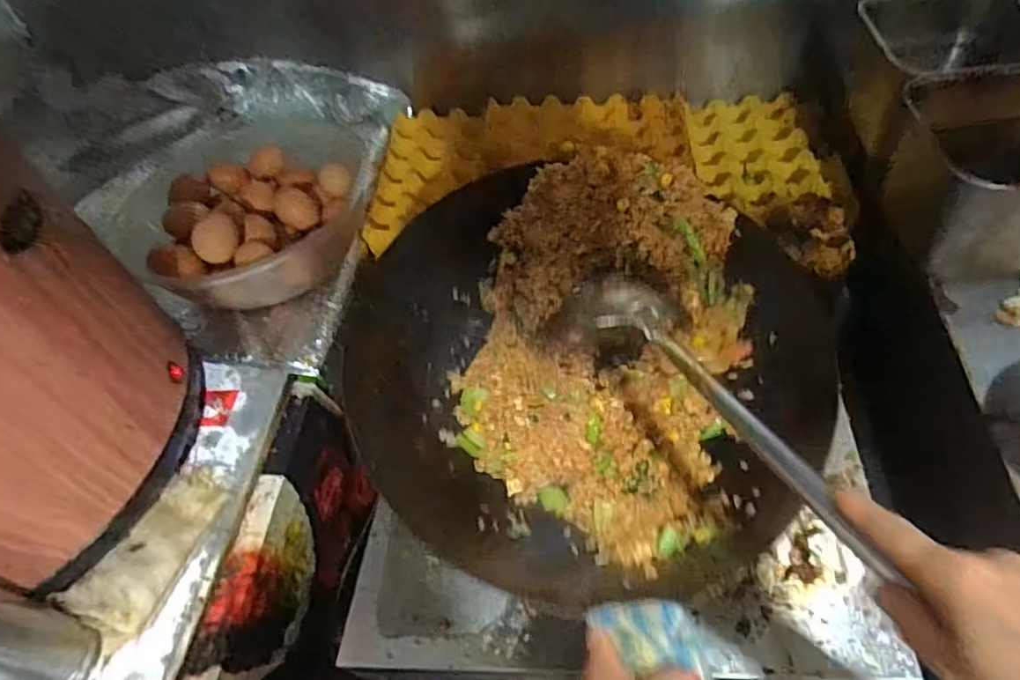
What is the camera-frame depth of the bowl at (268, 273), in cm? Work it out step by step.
Edges: (155, 281), (367, 192)
Real span across the line of sight ≈ 28.0 cm
Span in the image = √((367 − 155)² + (281 − 192)²) = 230 px
Focal length ≈ 620 px
Distance from the camera = focal length × real span / span in the image = 620 × 28.0 / 230 = 75.5 cm
